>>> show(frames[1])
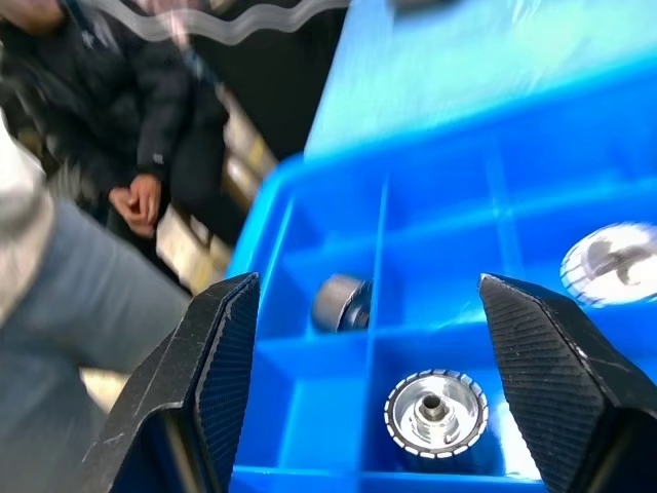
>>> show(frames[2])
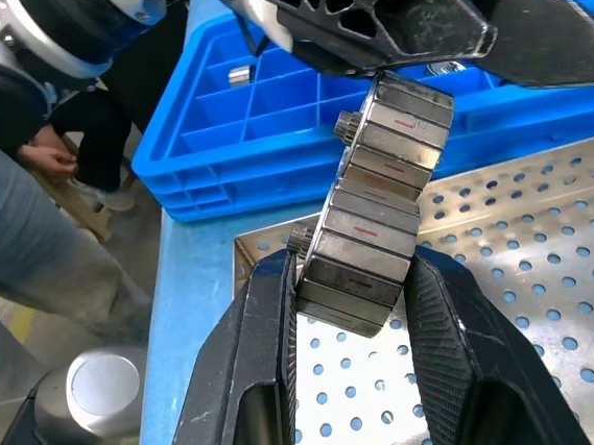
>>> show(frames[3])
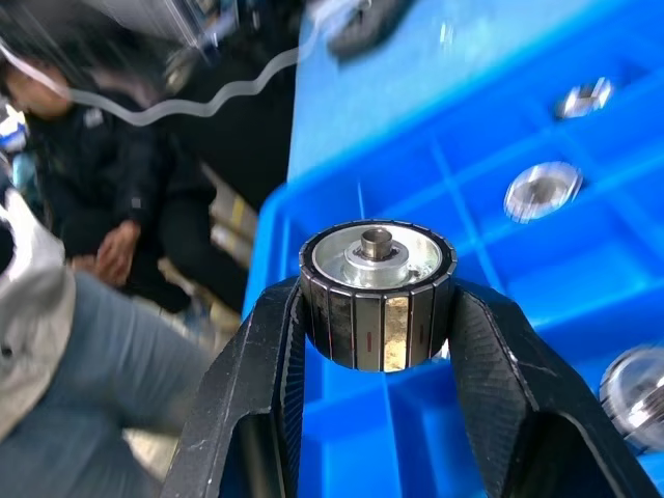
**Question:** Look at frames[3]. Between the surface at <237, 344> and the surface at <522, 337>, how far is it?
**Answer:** 0.050 metres

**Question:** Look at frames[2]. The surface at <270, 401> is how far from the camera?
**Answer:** 0.061 metres

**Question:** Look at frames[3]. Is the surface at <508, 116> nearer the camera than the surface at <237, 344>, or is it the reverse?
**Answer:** the surface at <237, 344>

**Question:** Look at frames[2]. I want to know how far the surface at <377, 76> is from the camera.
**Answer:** 0.109 metres

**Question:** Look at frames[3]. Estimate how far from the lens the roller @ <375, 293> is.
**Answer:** 0.081 metres

